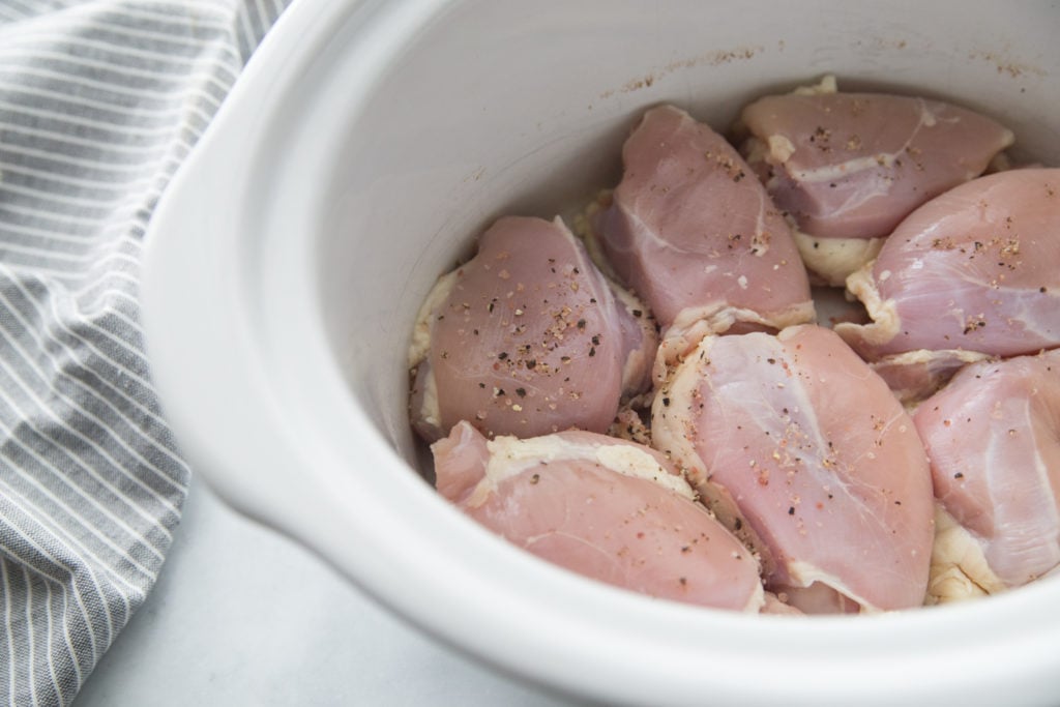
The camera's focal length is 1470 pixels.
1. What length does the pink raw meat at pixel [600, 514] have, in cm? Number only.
10.0
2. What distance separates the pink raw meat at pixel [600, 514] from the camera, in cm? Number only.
37.9
